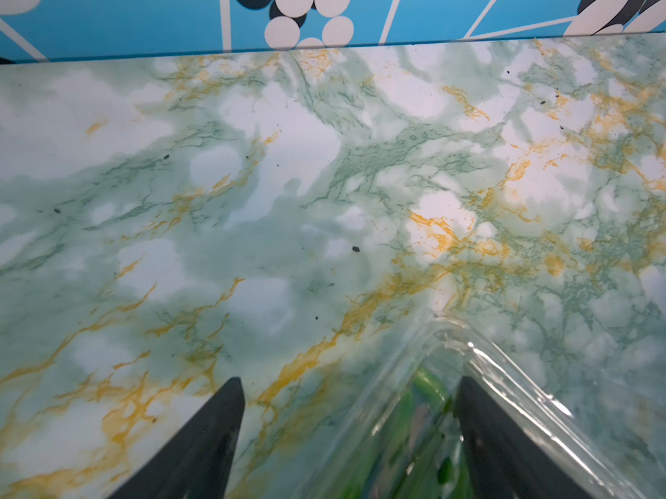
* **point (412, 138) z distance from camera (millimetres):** 184
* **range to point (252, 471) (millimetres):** 134
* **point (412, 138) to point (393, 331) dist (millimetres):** 118
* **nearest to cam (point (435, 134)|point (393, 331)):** point (393, 331)
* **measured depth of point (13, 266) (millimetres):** 131
